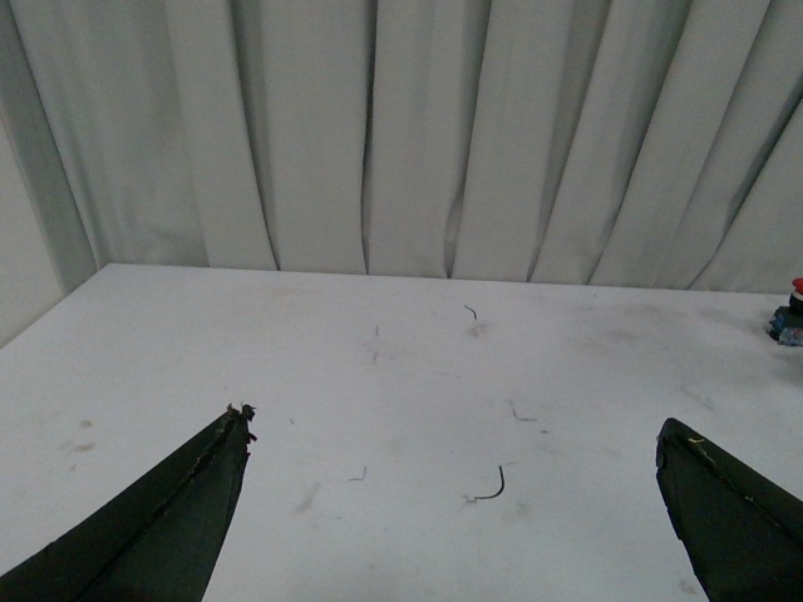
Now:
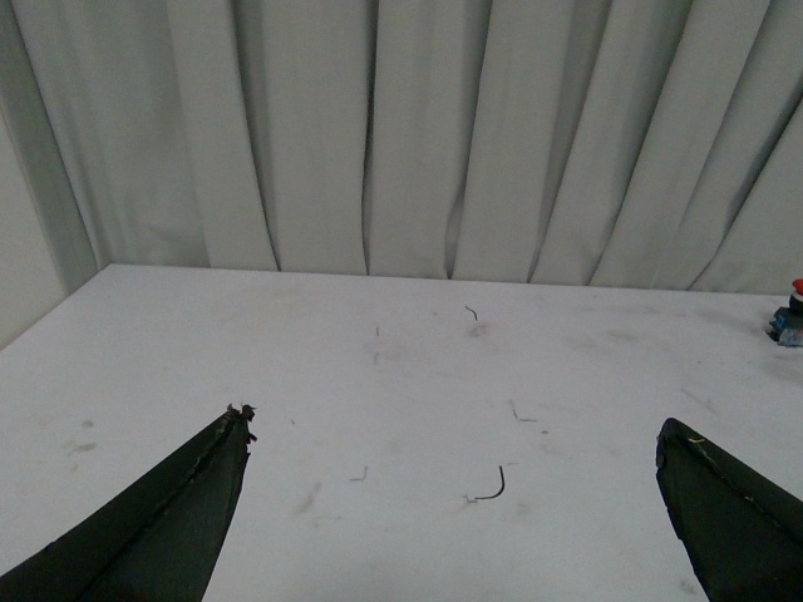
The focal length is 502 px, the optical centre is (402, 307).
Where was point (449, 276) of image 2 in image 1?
[449, 275]
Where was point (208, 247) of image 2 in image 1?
[208, 246]
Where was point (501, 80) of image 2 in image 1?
[500, 79]
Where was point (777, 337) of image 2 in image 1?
[777, 337]
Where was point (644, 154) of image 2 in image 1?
[643, 153]
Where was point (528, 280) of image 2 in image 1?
[528, 279]
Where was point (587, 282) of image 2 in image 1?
[587, 281]
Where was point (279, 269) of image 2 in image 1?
[278, 268]
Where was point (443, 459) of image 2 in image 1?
[442, 459]
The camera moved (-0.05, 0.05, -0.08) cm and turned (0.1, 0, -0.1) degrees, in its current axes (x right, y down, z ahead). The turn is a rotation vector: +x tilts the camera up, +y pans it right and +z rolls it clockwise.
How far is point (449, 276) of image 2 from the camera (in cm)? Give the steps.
Same point in image 1: (449, 275)
Lens distortion: small
With the camera's turn undone = (449, 275) rotated by (-0.1, 0, 0.1) degrees = (449, 276)
Shift in x = 449 - 449 = 0 px, too small to triangulate
Depth by eye ≈ 71.5 cm
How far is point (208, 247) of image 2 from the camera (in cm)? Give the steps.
Same point in image 1: (208, 246)
Lens distortion: small
With the camera's turn undone = (208, 246) rotated by (-0.1, 0, 0.1) degrees = (208, 247)
Shift in x = 208 - 208 = 0 px, too small to triangulate
Depth by eye ≈ 68.5 cm
